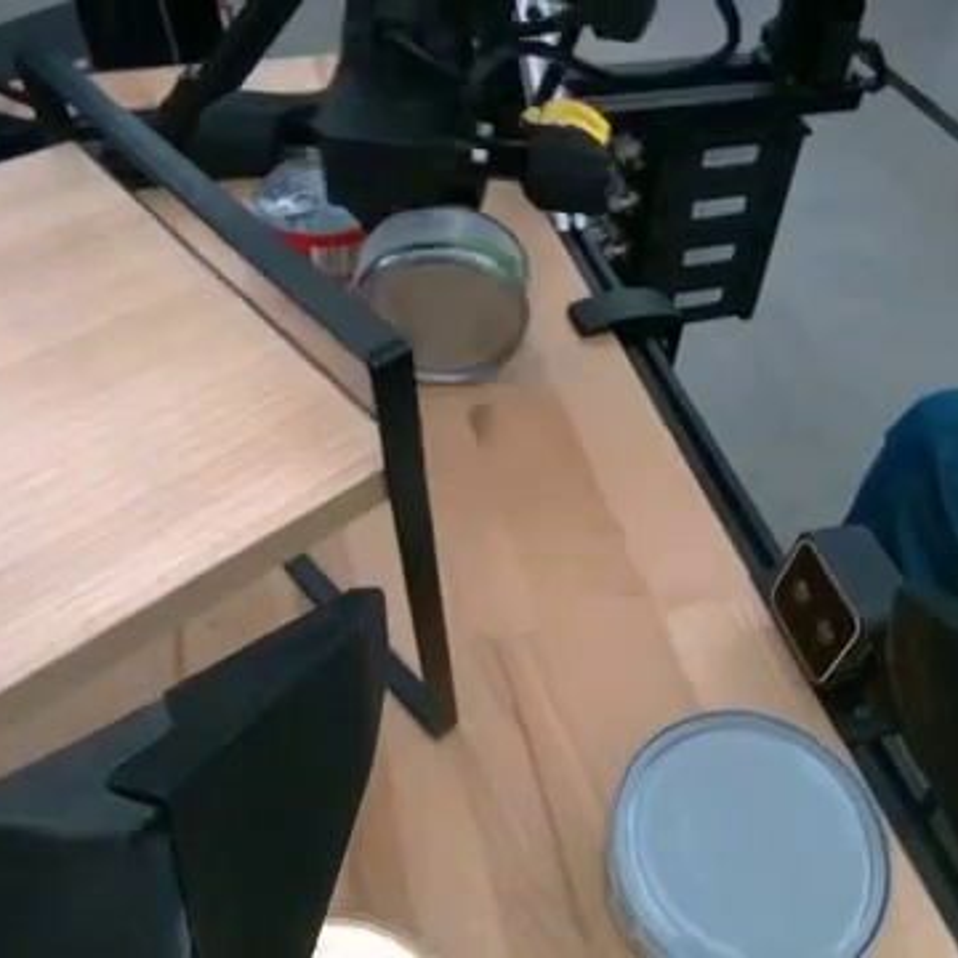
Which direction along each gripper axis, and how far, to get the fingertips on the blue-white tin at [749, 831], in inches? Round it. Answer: 2 inches right, 5 inches down, 5 inches forward
